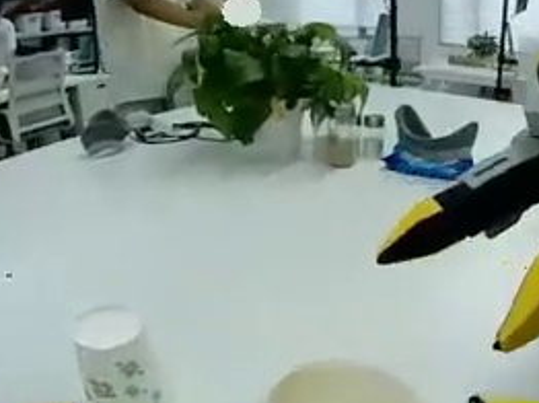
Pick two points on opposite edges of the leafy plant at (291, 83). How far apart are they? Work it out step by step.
Physical size ≈ 38.1 cm
Edge pixels: (174, 76), (365, 88)
Size in pixels = √((365 − 174)² + (88 − 76)²) = 191 px
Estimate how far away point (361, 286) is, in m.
0.47
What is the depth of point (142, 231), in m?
0.60
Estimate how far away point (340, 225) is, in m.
0.61
